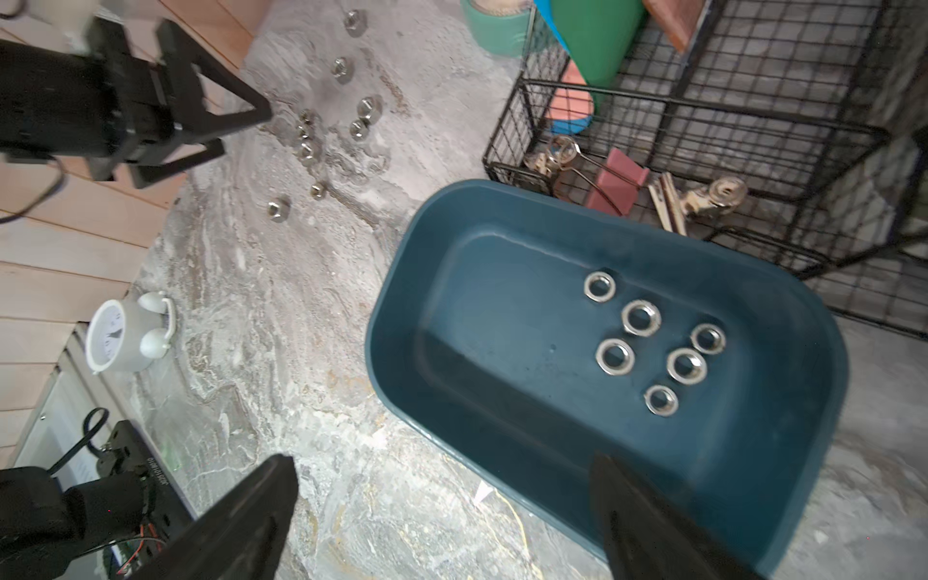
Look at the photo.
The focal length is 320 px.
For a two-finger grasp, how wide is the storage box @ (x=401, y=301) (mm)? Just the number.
165
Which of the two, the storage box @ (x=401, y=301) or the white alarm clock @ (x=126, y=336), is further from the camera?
white alarm clock
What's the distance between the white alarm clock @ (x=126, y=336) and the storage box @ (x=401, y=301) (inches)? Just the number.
15.3
